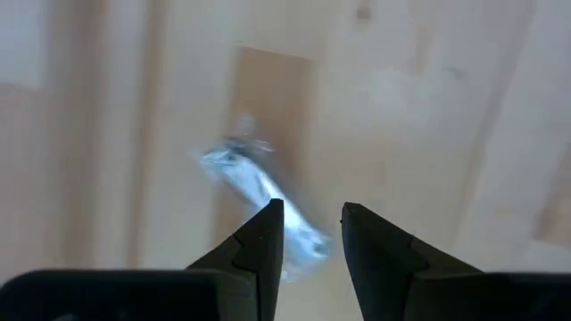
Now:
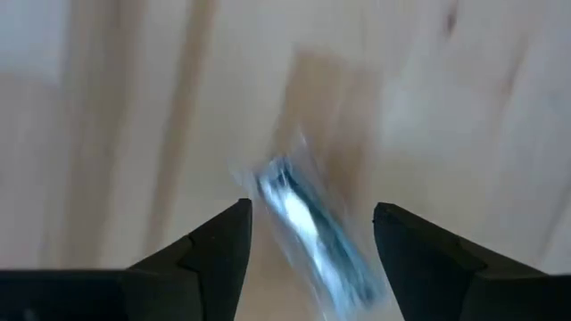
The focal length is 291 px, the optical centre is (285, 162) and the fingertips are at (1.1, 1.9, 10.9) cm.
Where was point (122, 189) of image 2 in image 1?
[105, 180]
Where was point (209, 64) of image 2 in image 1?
[166, 63]
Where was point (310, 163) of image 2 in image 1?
[259, 143]
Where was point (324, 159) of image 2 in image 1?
[270, 138]
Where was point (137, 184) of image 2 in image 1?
[117, 175]
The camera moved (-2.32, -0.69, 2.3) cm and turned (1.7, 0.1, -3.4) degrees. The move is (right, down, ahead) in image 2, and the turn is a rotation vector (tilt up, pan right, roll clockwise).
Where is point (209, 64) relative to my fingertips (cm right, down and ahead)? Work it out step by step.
Same point in image 1: (166, 63)
Lens distortion: small
Without the rotation = (166, 63) rotated by (-1.7, -0.1, 3.4) degrees = (172, 66)
Disparity in x = 172 − 209 = -37 px
Pixels from centre = 172 − 285 = -113 px
Depth = (focal length × move right − pixels from centre × move ahead) / disparity = (291 × (-2.32) − (-113) × 2.3) / (-37) = (-675.12 − (-259.9)) / (-37) = -415.22 / (-37) = 11.2 cm
Right of the camera = (x − centre x) × depth / focal length = (209 − 285) × 11.2 / 291 = -2.9 cm
Down from the camera = (y − centre y) × depth / focal length = (64 − 162) × 11.2 / 291 = -3.8 cm
From the fingertips = (right, down, depth) − fingertips = (-2.9, -3.8, 11.2) − (1.1, 1.9, 10.9) = (-4.0, -5.7, 0.3) cm
Is that point where the fingertips would close? no
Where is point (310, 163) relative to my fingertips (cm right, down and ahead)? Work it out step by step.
Same point in image 1: (259, 143)
Lens distortion: small
Without the rotation = (259, 143) rotated by (-1.7, -0.1, 3.4) degrees = (259, 150)
Disparity in x = 259 − 310 = -51 px
Pixels from centre = 259 − 285 = -26 px
Depth = (focal length × move right − pixels from centre × move ahead) / disparity = (291 × (-2.32) − (-26) × 2.3) / (-51) = (-675.12 − (-59.8)) / (-51) = -615.32 / (-51) = 12.1 cm
Right of the camera = (x − centre x) × depth / focal length = (310 − 285) × 12.1 / 291 = 1.0 cm
Down from the camera = (y − centre y) × depth / focal length = (163 − 162) × 12.1 / 291 = 0.0 cm
From the fingertips = (right, down, depth) − fingertips = (1.0, 0.0, 12.1) − (1.1, 1.9, 10.9) = (-0.1, -1.9, 1.2) cm
Is that point where the fingertips would close? no
